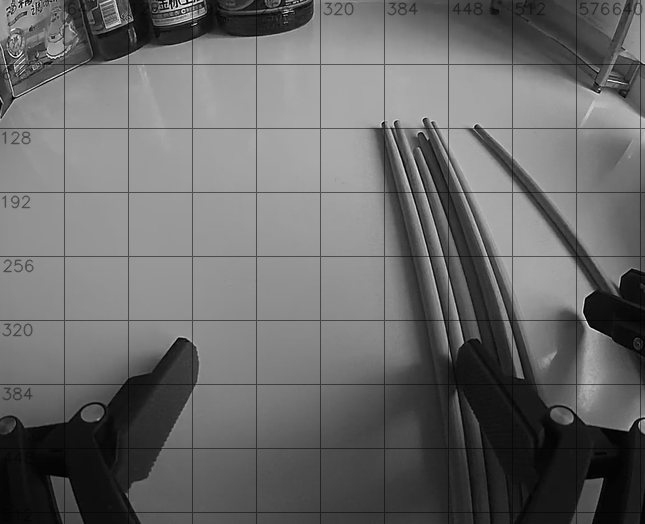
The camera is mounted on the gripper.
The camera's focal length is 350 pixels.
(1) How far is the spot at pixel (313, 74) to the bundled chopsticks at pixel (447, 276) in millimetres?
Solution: 184
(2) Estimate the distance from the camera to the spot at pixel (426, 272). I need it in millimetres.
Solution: 140
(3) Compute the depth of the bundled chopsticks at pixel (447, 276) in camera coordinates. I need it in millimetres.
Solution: 140
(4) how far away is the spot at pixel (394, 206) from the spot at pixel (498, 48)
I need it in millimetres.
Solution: 284
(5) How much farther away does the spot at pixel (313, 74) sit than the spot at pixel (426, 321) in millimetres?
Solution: 100
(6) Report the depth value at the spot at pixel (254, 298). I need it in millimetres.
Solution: 140
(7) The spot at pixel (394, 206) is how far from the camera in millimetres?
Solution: 165
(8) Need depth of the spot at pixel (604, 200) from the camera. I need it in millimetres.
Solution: 174
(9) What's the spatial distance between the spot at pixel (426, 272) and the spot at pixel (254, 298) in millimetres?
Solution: 72
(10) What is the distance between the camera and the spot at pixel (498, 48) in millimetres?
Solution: 288
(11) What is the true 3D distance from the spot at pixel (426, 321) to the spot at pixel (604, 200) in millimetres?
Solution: 167
